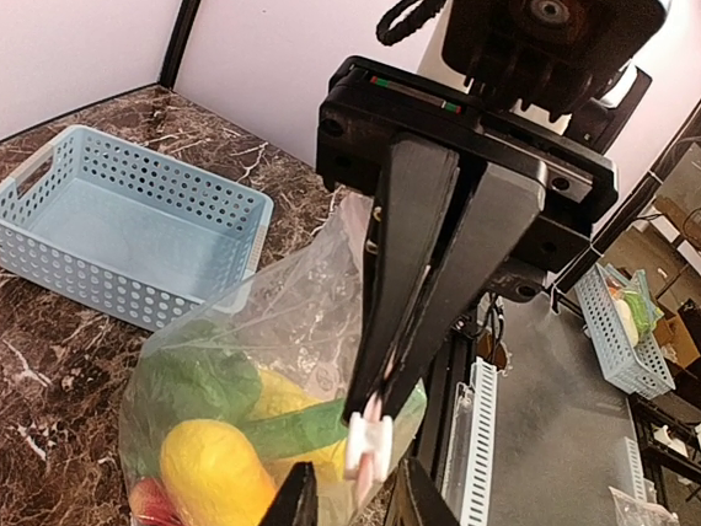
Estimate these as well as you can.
How far is the spot at pixel 102,239 away from the spot at pixel 423,258, in metres?
0.471 m.
For this image, determine the depth of the spot at pixel 224,182. Use metres.
0.509 m.
Depth estimate for the spot at pixel 38,97, please. Use metres.
0.527 m.
Which object lies further away from the lens, the spot at pixel 423,258 or the spot at pixel 460,391?
The spot at pixel 460,391.
Distance to the spot at pixel 659,203 exceeds distance to the spot at pixel 102,239 by how much, in metres?
0.252 m.
How far off is the spot at pixel 49,46 from whoever took this picture, in metres?
0.485 m.
